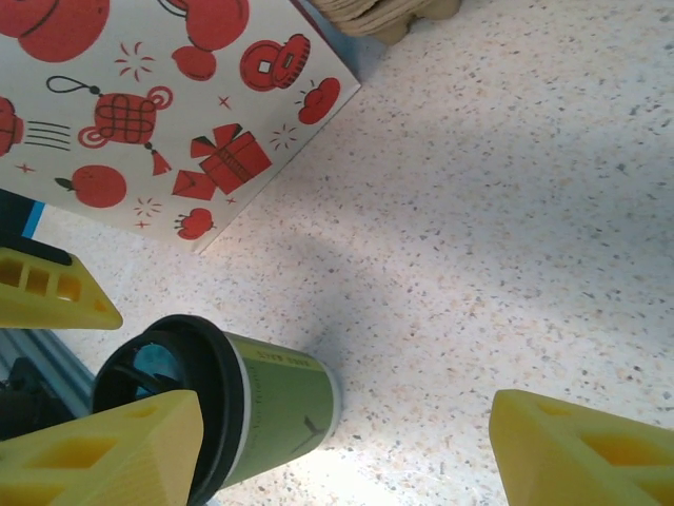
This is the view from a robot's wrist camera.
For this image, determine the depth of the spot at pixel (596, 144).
21.9 cm.
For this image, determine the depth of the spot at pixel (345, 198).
30.3 cm.
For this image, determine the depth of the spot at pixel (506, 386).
21.4 cm.
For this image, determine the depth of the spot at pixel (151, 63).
25.1 cm.
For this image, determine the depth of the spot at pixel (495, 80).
26.1 cm.
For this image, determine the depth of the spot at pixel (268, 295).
32.2 cm.
